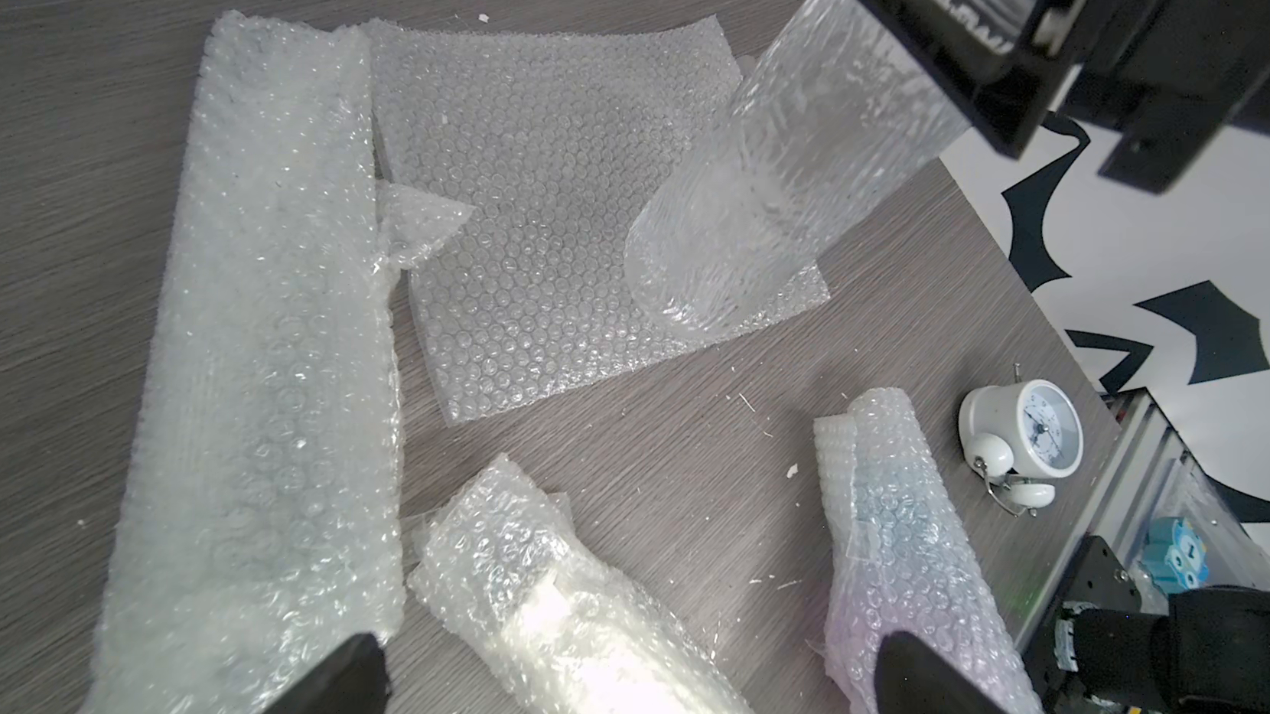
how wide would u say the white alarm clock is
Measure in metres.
0.096 m
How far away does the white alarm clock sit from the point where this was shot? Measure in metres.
0.399 m
